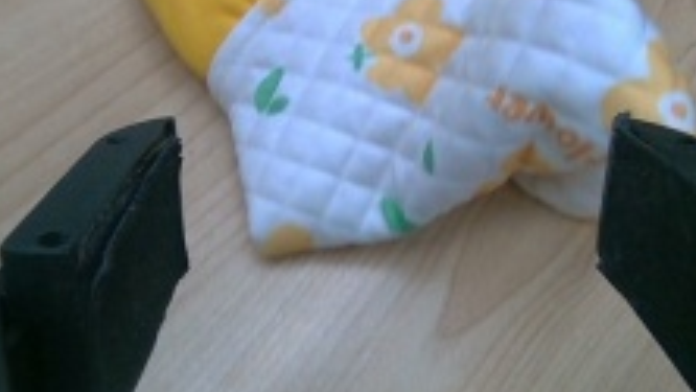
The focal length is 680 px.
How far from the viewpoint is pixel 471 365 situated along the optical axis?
18.1 cm

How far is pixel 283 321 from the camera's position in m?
0.183

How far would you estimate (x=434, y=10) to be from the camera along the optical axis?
0.175 m

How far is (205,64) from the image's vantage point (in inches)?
7.80

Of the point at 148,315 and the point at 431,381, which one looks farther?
the point at 431,381

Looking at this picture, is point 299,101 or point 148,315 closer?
point 148,315

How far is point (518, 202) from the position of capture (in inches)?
7.94

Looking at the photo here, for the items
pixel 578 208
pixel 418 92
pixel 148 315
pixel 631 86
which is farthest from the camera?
pixel 578 208

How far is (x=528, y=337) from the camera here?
0.607 ft

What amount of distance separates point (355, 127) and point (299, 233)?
33mm

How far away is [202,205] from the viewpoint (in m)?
0.195

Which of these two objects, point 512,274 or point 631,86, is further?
point 512,274

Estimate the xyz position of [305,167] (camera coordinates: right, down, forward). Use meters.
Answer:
(-0.011, -0.008, 0.182)

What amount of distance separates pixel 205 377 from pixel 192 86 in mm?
89

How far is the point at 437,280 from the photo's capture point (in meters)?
0.190

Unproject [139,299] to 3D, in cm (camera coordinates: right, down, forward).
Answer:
(-2.5, 1.2, 8.4)

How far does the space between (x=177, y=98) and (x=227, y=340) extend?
0.254 ft

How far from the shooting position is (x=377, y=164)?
177mm

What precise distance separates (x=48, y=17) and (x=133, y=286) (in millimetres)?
174

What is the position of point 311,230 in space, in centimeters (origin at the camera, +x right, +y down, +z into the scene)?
(-1.0, 0.9, 18.4)

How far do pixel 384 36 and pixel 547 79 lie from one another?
5.2 centimetres

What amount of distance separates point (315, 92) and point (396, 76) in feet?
0.075

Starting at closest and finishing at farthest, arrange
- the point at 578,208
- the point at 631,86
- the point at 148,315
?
the point at 148,315 → the point at 631,86 → the point at 578,208
